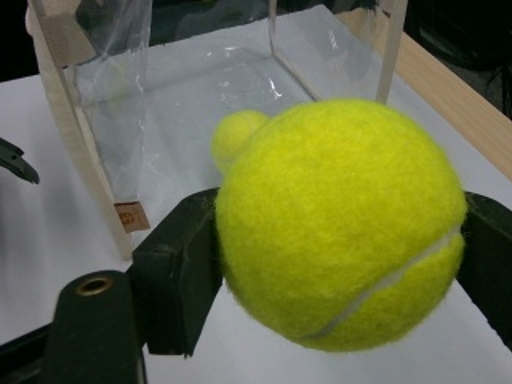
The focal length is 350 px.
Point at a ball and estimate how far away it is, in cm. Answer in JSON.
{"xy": [340, 223], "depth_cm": 7.1}
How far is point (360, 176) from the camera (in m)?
0.072
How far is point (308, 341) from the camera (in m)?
0.080
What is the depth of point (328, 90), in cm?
41.5
